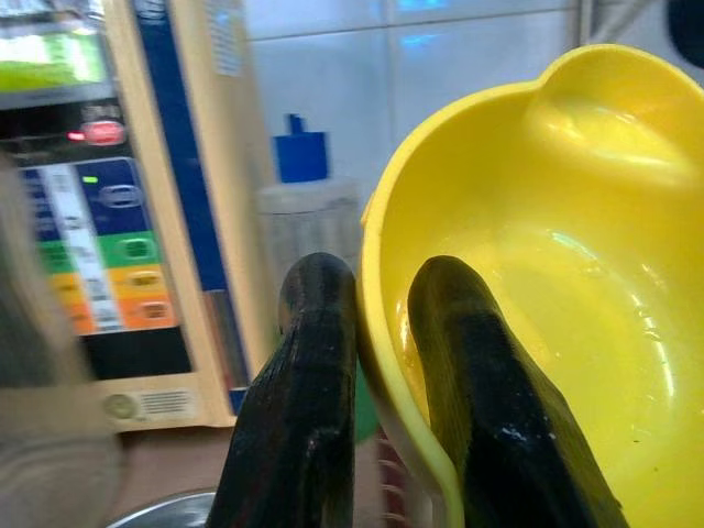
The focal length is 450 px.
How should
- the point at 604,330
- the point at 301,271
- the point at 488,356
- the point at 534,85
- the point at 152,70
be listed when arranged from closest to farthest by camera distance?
the point at 488,356, the point at 301,271, the point at 534,85, the point at 604,330, the point at 152,70

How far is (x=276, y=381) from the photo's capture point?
2.55 inches

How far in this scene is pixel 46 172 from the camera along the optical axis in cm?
22.5

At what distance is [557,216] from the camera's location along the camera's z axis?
145mm

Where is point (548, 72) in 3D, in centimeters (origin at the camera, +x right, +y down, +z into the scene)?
(5.2, -5.0, 11.7)

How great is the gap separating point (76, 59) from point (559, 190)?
221 mm

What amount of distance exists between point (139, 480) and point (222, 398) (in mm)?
68

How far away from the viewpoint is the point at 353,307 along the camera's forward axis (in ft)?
0.267

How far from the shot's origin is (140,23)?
204mm

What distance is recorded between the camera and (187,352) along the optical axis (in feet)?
0.854

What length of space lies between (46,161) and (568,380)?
25.2 centimetres

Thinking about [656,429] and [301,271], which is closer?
[301,271]

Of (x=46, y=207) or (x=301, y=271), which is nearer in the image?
(x=301, y=271)

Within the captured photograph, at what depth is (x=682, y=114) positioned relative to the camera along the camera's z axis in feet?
0.416

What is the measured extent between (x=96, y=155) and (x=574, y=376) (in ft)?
0.764

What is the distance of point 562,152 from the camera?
13.5 cm

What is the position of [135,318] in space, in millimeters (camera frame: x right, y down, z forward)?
(-124, 33, 252)

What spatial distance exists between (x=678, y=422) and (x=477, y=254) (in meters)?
0.074

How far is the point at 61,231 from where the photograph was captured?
234mm

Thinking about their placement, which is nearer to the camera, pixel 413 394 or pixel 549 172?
pixel 413 394

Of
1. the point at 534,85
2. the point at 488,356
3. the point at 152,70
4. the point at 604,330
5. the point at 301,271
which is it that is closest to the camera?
the point at 488,356

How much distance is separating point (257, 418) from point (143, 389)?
0.243 metres

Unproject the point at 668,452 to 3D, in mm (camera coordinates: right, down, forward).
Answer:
(88, 54, 122)
